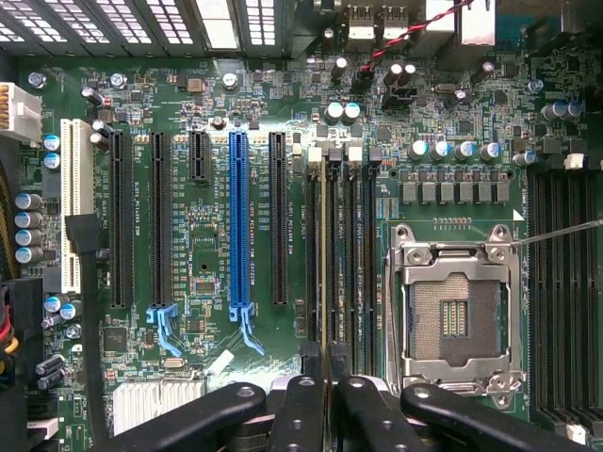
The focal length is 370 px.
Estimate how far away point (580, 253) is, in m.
0.208
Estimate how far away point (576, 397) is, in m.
0.205
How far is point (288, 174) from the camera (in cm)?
20.1
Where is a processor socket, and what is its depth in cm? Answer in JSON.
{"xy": [450, 291], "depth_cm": 20.2}
